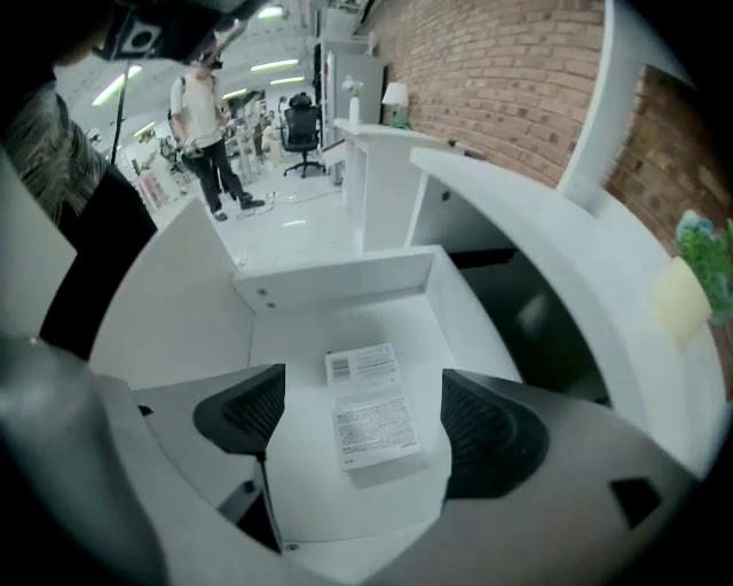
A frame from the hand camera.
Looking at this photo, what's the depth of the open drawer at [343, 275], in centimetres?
The open drawer at [343, 275] appears at a camera distance of 23.5 centimetres.
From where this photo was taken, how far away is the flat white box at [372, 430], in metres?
The camera sees the flat white box at [372, 430] at a depth of 0.164 metres.
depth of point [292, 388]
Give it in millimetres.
In camera coordinates, point [292, 388] has a depth of 190 millimetres.
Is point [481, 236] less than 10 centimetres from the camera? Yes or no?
No.
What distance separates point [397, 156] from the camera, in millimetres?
Point [397, 156] appears at a camera distance of 604 millimetres.
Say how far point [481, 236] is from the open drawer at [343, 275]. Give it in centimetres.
The direct distance between point [481, 236] and the open drawer at [343, 275] works out to 24.0 centimetres.
